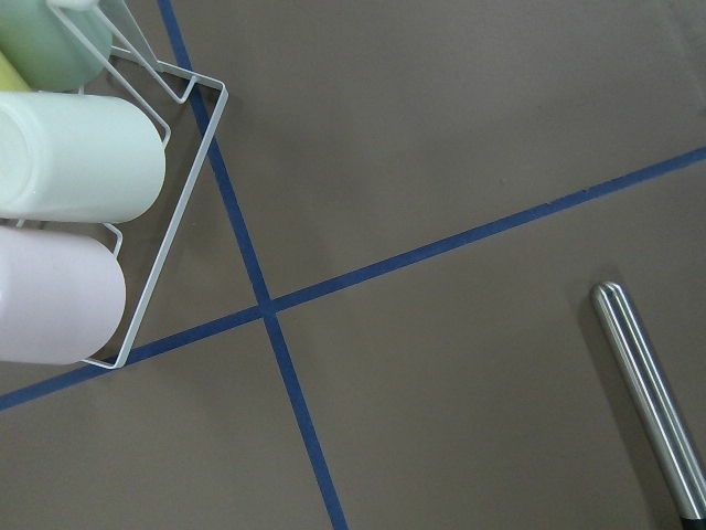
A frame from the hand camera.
The image puts the surface at (189, 293) at a depth of 38 centimeters.
The image puts the surface at (323, 310) at a depth of 38 centimeters.
The image puts the surface at (15, 65) at a depth of 29 centimeters.
The image puts the surface at (113, 190) at a depth of 27 centimeters.
The image puts the surface at (677, 160) at a depth of 41 centimeters.
